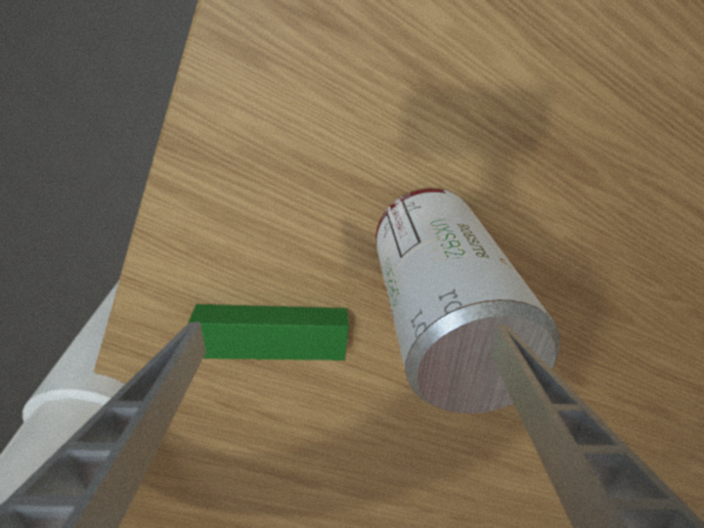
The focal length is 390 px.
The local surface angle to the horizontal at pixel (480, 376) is 0°.
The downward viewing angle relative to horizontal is 57°.
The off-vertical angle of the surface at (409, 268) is 0°.
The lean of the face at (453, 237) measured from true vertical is 0°.
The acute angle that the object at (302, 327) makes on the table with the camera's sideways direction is 5°.
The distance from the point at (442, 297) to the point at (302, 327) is 14 centimeters.
